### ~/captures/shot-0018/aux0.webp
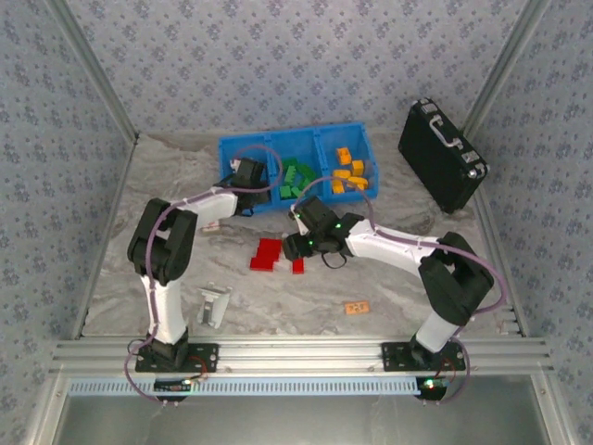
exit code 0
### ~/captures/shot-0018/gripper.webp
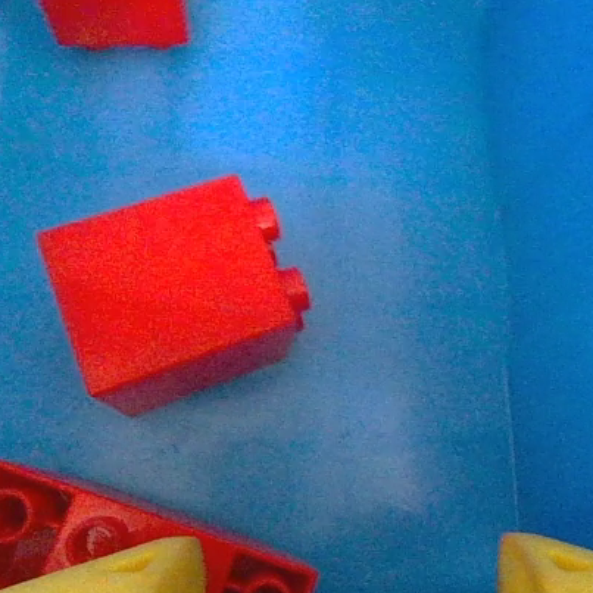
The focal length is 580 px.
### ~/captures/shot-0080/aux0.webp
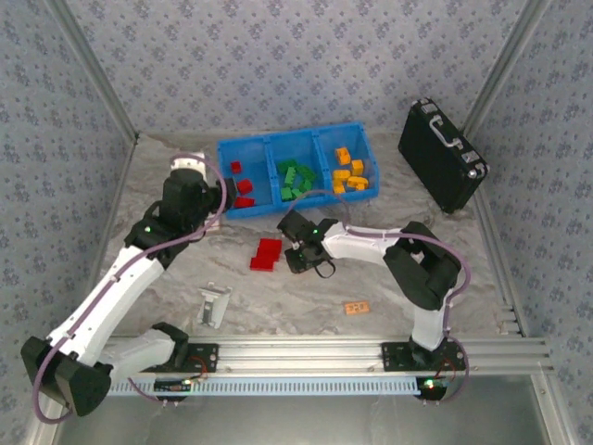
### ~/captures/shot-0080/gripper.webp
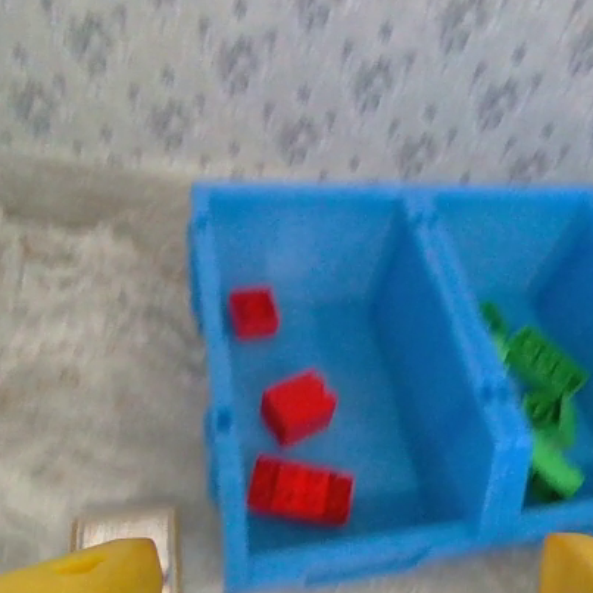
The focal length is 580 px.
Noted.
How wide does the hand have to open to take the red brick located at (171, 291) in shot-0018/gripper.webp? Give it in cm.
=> 3.9 centimeters wide.
